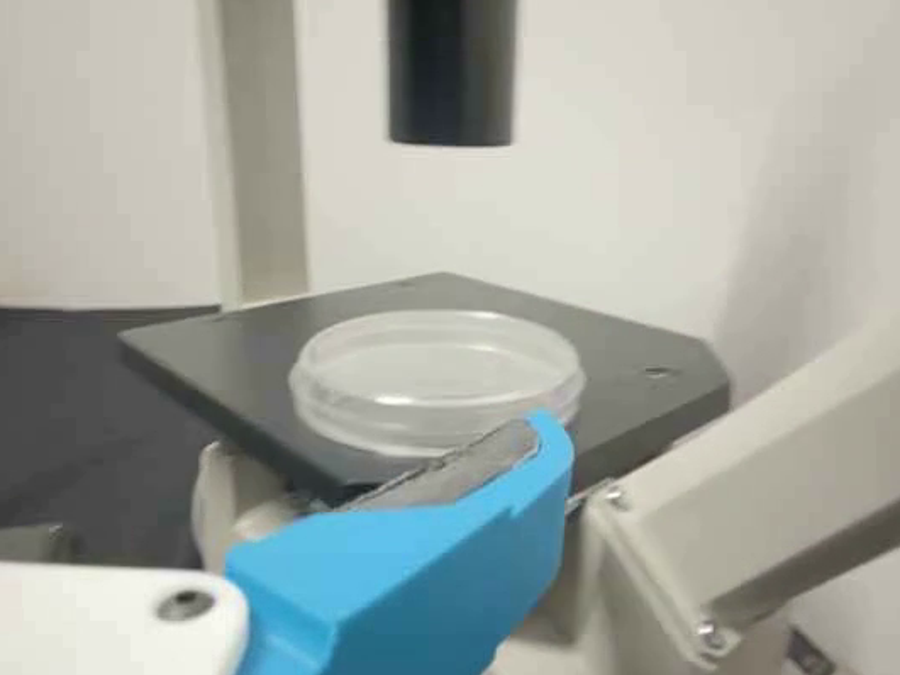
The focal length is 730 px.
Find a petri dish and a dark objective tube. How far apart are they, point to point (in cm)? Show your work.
Petri dish: at (436, 373), depth: about 23.8 cm
Dark objective tube: at (453, 31), depth: about 22.9 cm
Offset across the image: about 10.7 cm
Depth offset = 23.8 - 22.9 = 0.9 cm
Distance = sqrt(offset across the image^2 + depth offset^2) = sqrt(10.7^2 + 0.9^2) = 10.7 cm
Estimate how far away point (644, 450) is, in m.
0.218
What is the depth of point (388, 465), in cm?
19.0
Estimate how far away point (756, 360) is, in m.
0.399
